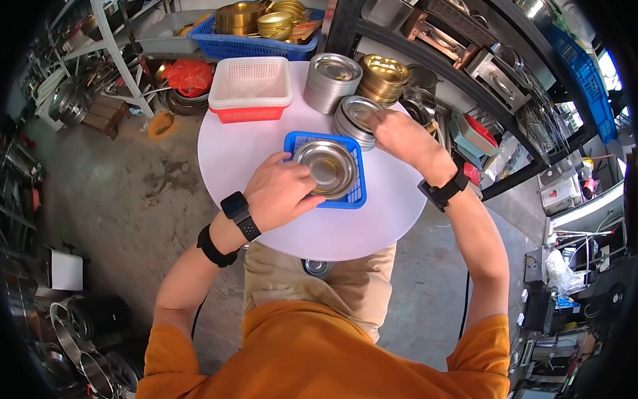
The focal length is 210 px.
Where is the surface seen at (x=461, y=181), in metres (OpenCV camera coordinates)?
(0.208, -0.027, 0.261)

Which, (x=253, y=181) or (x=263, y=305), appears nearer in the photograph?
(x=253, y=181)

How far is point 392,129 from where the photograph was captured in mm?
306

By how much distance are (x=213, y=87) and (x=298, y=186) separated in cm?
30.4

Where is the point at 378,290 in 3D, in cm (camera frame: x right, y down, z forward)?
(15.9, 24.1, 51.0)

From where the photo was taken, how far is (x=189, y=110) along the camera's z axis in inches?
42.99

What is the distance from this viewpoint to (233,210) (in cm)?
25.7

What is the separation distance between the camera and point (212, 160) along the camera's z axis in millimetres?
394

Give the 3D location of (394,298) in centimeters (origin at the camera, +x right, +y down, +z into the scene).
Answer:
(42.1, 55.0, 103.7)

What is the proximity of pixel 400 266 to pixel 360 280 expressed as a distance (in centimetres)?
70.3

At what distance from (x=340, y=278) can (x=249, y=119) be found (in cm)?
49.0

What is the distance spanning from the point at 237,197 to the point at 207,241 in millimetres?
76

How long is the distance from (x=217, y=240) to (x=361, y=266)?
0.425m

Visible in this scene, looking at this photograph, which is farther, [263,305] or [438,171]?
[263,305]

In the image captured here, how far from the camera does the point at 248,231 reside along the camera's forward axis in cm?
26.3

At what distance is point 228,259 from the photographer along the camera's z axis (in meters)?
0.279

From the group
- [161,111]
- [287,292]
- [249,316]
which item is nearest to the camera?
[249,316]

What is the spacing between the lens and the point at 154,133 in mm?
1119

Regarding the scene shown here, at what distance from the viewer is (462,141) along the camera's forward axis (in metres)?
0.908

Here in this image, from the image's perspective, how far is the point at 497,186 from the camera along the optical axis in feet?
3.023

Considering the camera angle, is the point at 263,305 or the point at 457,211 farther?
the point at 263,305

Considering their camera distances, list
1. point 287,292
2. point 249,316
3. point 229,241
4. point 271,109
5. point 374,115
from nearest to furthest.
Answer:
1. point 229,241
2. point 374,115
3. point 271,109
4. point 249,316
5. point 287,292

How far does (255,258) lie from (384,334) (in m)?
0.880
